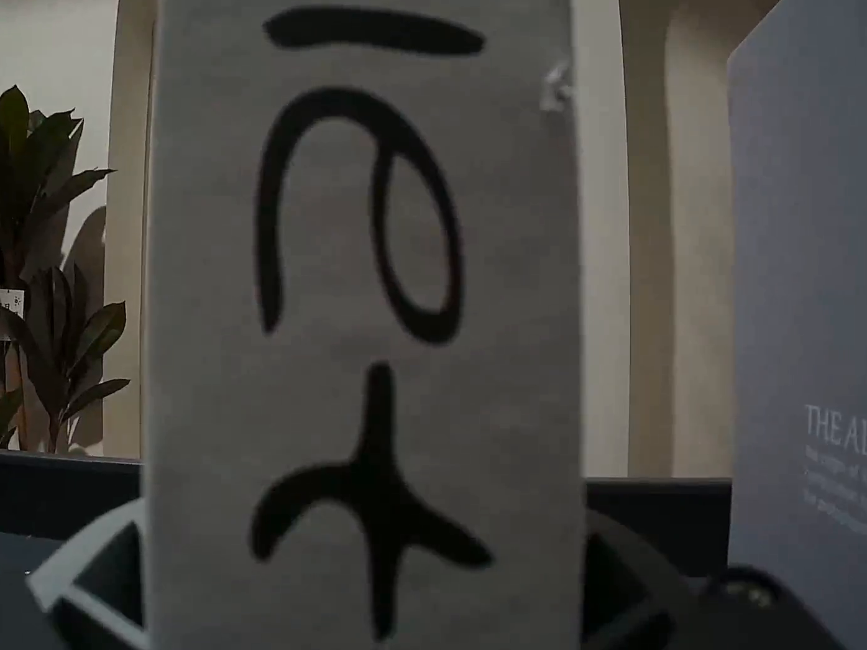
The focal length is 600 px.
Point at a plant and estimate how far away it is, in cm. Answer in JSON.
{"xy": [69, 337], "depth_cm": 150.2}
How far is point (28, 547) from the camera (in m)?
0.369
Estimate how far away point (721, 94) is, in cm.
146.9
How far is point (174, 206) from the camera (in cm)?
6.0
